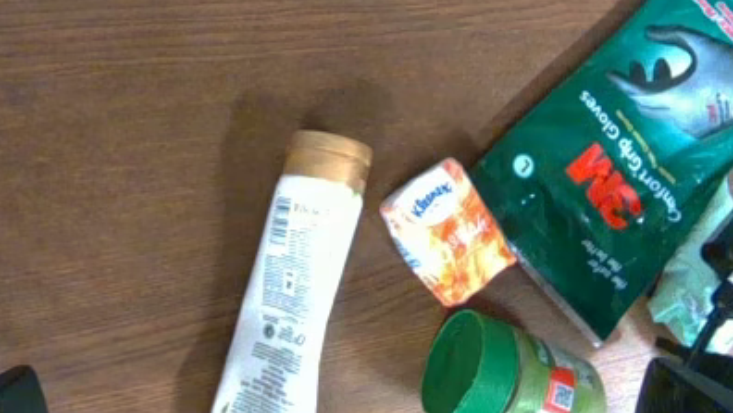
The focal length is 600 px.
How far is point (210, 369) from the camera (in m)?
0.340
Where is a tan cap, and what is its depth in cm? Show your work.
Position in the image: (326, 156)
Edge pixels: (288, 148), (366, 168)
Apparent size = √((366 - 288)² + (168 - 148)²) = 81 px
Actual size ≈ 4.5 cm
Depth = focal length · actual size / apparent size = 600 · 4.5 / 81 = 33.3 cm
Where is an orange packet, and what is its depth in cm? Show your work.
Position in the image: (448, 239)
Edge pixels: (412, 179), (479, 288)
Apparent size = √((479 - 412)² + (288 - 179)²) = 128 px
Actual size ≈ 7.5 cm
Depth = focal length · actual size / apparent size = 600 · 7.5 / 128 = 35.2 cm
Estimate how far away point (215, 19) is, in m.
0.360
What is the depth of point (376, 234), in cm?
37.1
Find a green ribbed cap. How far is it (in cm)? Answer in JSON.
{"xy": [469, 378], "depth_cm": 31.6}
